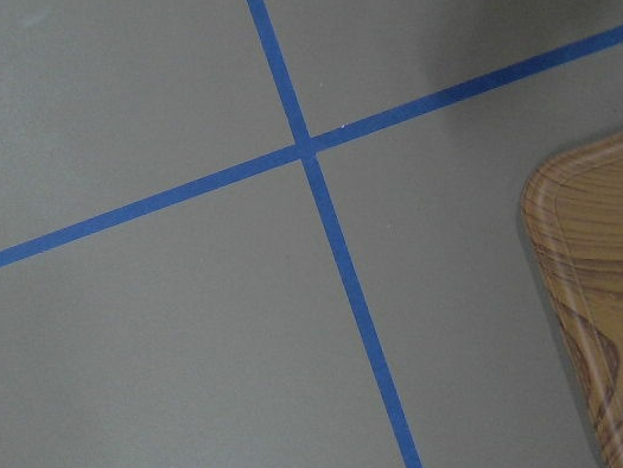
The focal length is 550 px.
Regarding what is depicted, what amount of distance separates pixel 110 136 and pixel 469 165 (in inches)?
8.95

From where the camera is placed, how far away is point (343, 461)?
0.347m

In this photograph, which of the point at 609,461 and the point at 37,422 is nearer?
the point at 609,461

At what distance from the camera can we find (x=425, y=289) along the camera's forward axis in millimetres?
345

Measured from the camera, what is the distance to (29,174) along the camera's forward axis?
14.09 inches

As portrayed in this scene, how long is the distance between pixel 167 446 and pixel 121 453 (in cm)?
3.2

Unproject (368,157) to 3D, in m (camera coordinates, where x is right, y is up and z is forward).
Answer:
(0.035, 0.048, 0.347)

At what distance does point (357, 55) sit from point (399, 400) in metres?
0.217

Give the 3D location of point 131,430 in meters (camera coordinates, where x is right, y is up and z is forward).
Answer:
(-0.119, -0.130, 0.355)

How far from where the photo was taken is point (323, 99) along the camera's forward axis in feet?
1.141

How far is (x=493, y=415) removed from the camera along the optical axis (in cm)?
34.3

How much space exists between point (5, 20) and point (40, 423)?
0.876ft

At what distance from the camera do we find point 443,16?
0.343m

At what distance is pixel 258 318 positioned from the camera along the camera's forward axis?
350 mm

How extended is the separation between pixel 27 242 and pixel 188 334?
0.123 metres

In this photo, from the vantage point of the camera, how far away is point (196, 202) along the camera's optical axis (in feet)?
1.155

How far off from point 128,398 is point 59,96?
20.2 centimetres

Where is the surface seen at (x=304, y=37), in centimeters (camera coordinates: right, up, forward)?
(-0.5, 12.2, 34.8)

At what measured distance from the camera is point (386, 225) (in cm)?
34.6
